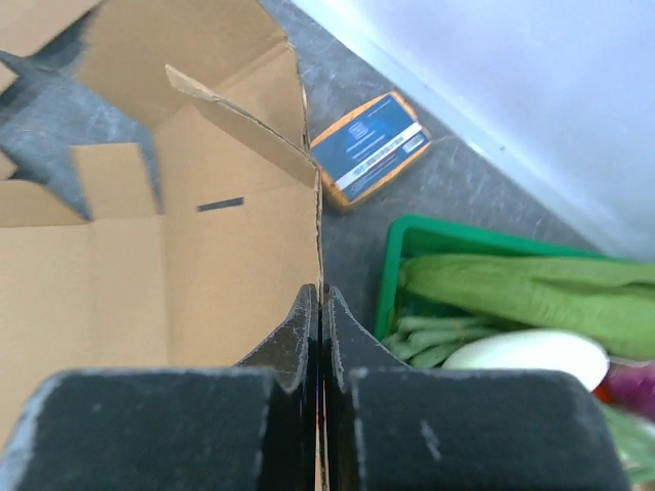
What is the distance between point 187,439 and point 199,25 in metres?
0.23

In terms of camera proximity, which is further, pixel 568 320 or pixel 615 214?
pixel 615 214

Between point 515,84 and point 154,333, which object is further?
point 515,84

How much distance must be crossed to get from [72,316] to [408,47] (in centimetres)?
41.3

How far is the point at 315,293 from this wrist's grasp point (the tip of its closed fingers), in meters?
0.01

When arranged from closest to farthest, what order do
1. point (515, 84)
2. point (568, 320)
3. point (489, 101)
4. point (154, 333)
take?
point (568, 320), point (154, 333), point (515, 84), point (489, 101)

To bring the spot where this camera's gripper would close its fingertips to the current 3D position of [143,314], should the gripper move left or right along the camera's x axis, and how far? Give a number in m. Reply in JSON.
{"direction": "left", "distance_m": 0.156}

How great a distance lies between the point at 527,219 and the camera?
0.41 meters

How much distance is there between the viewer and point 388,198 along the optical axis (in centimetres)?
39.5

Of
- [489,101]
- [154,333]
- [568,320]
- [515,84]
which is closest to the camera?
[568,320]

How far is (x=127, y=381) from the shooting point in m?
0.03

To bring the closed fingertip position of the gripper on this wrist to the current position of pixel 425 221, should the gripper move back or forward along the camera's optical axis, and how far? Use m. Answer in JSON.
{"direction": "forward", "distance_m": 0.181}

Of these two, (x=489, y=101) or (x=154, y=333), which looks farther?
(x=489, y=101)

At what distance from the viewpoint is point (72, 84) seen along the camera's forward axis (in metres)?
0.37

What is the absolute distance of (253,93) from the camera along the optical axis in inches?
8.67

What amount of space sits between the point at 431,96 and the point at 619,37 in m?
0.17

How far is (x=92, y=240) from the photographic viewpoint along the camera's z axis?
1.200 feet

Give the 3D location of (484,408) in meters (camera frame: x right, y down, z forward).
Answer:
(0.013, 0.013, 0.032)

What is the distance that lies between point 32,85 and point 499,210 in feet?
1.53

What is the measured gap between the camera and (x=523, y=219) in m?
0.41

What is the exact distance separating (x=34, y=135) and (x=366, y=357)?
1.338 ft

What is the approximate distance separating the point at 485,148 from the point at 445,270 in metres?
0.17

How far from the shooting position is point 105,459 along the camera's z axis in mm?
30

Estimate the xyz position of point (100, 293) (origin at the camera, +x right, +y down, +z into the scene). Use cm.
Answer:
(-20.3, 4.2, 35.8)

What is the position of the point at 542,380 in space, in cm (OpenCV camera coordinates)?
(1.8, 1.1, 3.4)

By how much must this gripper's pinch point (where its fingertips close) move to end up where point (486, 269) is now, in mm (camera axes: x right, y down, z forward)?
(136, 1, 183)

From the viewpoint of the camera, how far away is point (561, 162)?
0.40 meters
